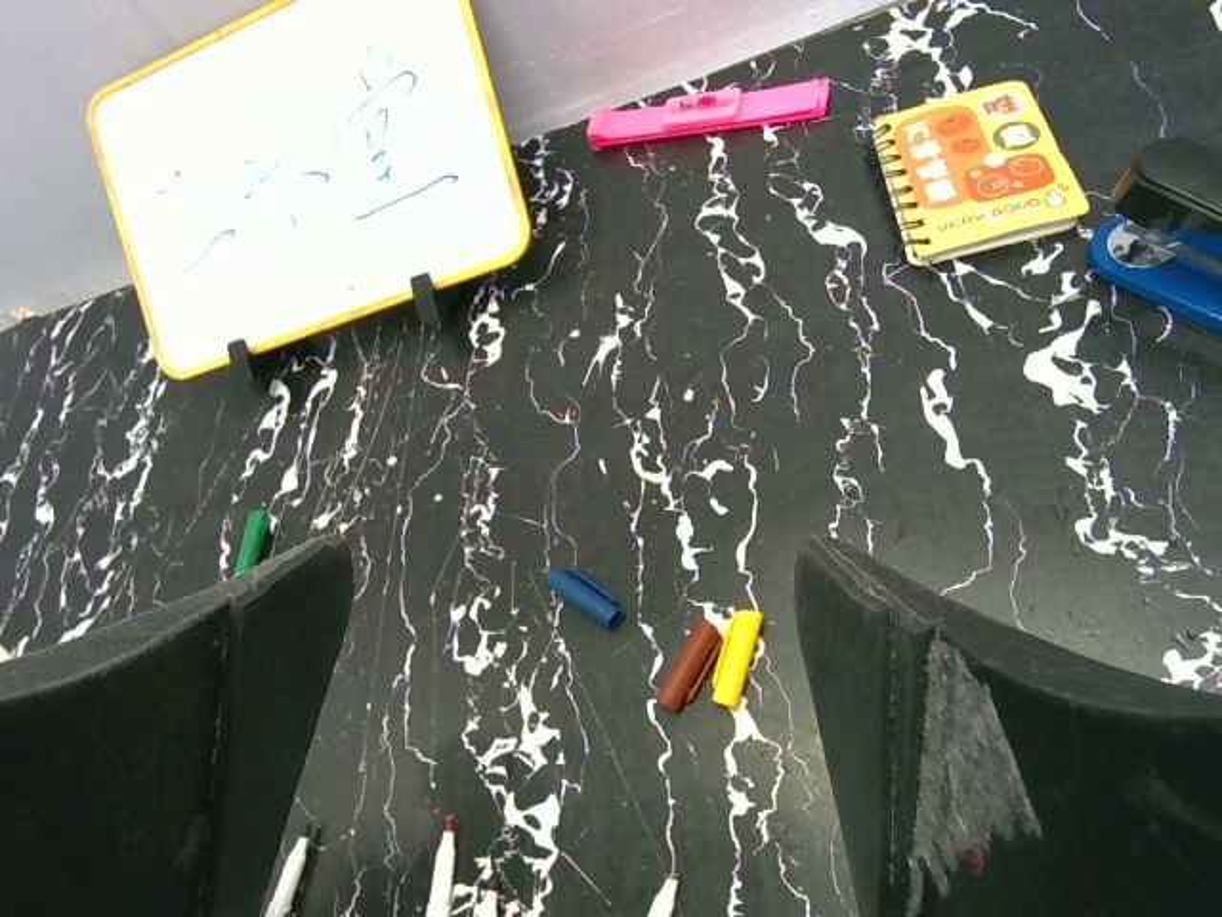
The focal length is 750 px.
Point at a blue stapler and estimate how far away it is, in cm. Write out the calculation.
Position in the image: (1159, 249)
Edge pixels: (1155, 144), (1155, 302)
Size in the image = 302 - 144 = 158 px
True size ≈ 6.7 cm
Distance from the camera = focal length × true size / size in the image = 750 × 6.7 / 158 = 31.8 cm
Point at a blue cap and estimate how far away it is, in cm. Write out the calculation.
Position in the image: (575, 587)
Edge pixels: (552, 572), (621, 620)
Size in the image = √((621 - 552)² + (620 - 572)²) = 84 px
True size ≈ 4.2 cm
Distance from the camera = focal length × true size / size in the image = 750 × 4.2 / 84 = 37.5 cm
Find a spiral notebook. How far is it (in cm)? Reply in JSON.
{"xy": [978, 172], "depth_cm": 38.1}
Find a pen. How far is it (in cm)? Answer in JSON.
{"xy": [443, 868], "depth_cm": 32.9}
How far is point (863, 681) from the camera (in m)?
0.11
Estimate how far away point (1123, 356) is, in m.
0.32
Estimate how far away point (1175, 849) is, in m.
0.06
